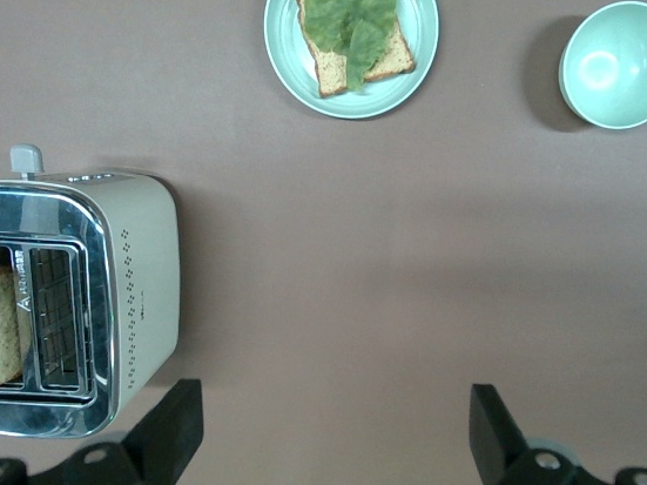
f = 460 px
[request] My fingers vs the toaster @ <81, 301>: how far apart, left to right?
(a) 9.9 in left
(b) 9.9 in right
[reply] a
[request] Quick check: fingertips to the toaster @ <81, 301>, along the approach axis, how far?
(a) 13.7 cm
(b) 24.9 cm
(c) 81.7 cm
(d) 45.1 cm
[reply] b
